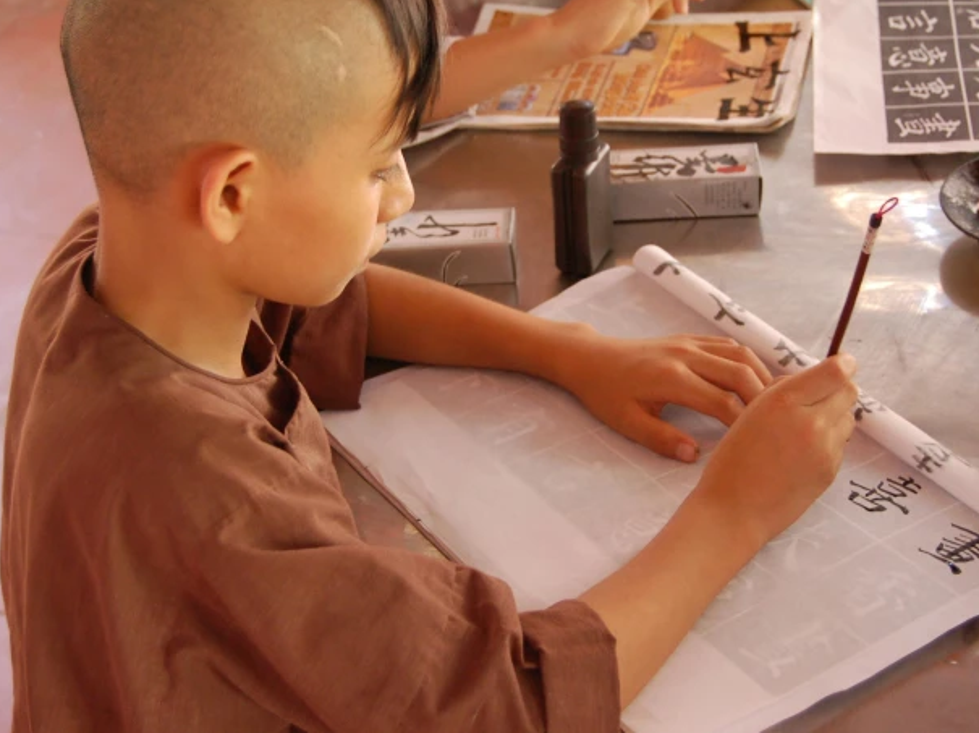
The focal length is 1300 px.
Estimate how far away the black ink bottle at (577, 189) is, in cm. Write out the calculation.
Edges: (577, 100), (583, 278)
Actual size across the line of sight ≈ 12.6 cm
Size in pixels = √((583 - 577)² + (278 - 100)²) = 178 px
Distance = focal length · actual size / size in pixels = 1300 · 12.6 / 178 = 92.0 cm
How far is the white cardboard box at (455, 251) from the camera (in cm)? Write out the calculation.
Edges: (374, 256), (515, 253)
Actual size across the line of sight ≈ 10.4 cm
Size in pixels = √((515 - 374)² + (256 - 253)²) = 141 px
Distance = focal length · actual size / size in pixels = 1300 · 10.4 / 141 = 95.9 cm
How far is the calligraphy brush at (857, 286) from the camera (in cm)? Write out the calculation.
Edges: (890, 197), (827, 356)
Actual size across the line of sight ≈ 10.1 cm
Size in pixels = √((890 - 827)² + (356 - 197)²) = 171 px
Distance = focal length · actual size / size in pixels = 1300 · 10.1 / 171 = 76.8 cm
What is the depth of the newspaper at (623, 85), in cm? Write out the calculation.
Edges: (424, 127), (796, 112)
Actual size across the line of sight ≈ 32.8 cm
Size in pixels = √((796 - 424)² + (127 - 112)²) = 372 px
Distance = focal length · actual size / size in pixels = 1300 · 32.8 / 372 = 114.6 cm
